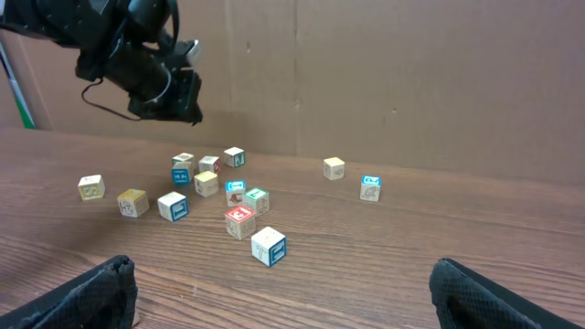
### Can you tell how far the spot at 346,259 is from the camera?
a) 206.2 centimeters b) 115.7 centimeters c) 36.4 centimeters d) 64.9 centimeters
c

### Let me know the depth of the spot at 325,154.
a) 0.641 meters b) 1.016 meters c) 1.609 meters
a

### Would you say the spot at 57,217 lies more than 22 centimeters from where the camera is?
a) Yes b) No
a

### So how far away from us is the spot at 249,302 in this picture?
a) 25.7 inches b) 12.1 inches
b

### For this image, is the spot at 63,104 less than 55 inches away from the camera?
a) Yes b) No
a

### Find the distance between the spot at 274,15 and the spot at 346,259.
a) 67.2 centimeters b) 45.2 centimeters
b

